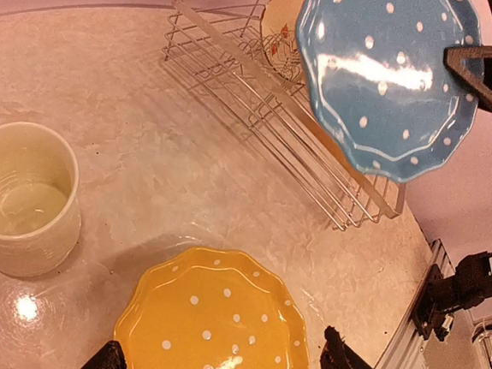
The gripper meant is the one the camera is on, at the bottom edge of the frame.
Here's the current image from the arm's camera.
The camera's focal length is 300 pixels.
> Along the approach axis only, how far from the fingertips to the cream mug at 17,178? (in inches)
6.0 in.
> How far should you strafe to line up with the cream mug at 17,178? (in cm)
17.8 cm left.
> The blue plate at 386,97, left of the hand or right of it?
Right.
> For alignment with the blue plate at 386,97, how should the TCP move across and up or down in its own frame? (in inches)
4.7 in right, then 3.0 in up.
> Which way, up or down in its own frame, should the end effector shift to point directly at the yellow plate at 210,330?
Down.
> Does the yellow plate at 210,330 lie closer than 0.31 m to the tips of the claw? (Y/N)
Y.
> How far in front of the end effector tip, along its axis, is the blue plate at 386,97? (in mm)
136 mm.
